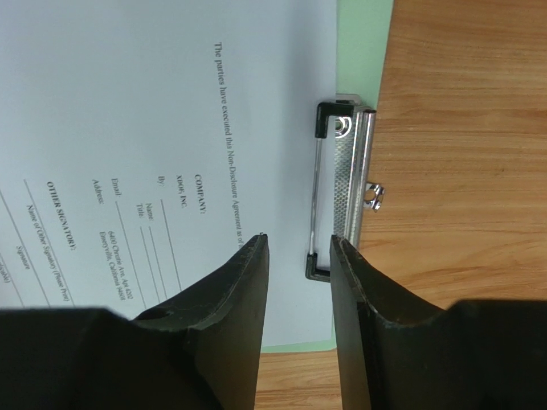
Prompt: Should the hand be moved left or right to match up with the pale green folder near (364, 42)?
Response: I'm going with right.

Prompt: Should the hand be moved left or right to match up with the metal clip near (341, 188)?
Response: I'm going with right.

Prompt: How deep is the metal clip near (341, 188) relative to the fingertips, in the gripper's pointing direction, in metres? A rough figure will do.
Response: Approx. 0.04 metres.

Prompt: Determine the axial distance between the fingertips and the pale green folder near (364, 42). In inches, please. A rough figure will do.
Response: 3 inches in the pointing direction.

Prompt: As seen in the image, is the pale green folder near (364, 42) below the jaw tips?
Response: No.

